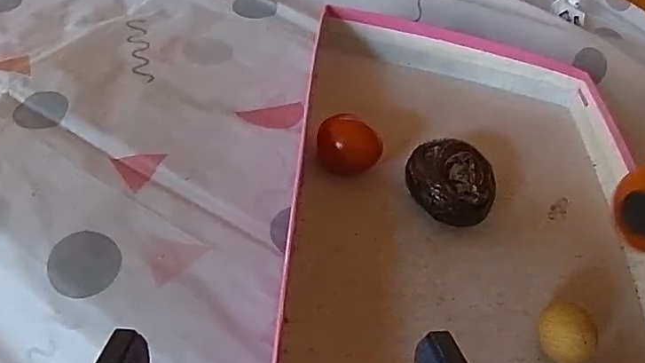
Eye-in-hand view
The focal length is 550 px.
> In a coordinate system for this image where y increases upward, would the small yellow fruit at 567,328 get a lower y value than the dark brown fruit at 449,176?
Yes.
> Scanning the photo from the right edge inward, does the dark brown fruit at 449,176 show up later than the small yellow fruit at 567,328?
Yes.
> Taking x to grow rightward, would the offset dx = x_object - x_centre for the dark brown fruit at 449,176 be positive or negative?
Positive.
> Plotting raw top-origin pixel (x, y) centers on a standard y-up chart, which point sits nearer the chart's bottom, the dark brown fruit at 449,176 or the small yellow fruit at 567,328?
The dark brown fruit.
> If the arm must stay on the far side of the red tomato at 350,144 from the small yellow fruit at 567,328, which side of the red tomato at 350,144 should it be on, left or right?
Left.
